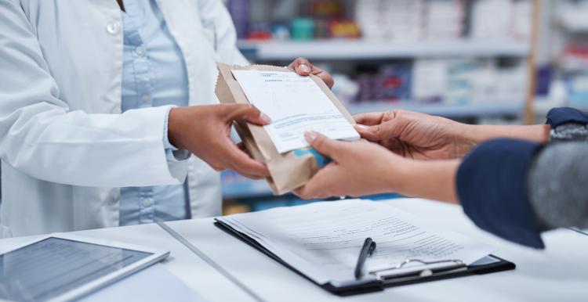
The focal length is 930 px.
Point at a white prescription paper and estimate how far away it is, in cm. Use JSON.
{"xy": [345, 237], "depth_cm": 116.8}
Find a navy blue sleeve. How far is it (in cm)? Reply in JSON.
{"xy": [500, 189], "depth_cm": 95.0}
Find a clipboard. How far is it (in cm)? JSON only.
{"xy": [390, 278], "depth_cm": 104.1}
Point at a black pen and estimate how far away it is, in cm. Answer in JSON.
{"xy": [364, 255], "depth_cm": 106.4}
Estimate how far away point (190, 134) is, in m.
1.150
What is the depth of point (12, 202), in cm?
133.0
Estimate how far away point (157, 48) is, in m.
1.391
